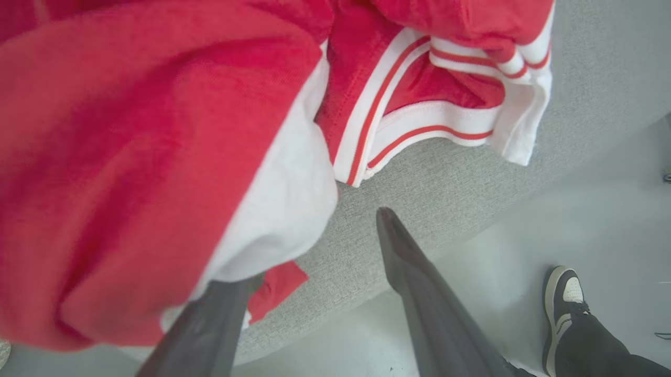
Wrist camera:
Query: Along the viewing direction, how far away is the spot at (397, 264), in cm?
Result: 8.2 centimeters
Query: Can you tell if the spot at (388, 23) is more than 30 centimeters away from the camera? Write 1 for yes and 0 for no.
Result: 0
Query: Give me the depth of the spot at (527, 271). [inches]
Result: 25.8 inches
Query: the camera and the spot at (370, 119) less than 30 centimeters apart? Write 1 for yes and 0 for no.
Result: 1
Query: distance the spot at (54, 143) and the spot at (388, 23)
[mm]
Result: 144 millimeters
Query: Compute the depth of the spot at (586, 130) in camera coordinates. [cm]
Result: 23.4 centimeters
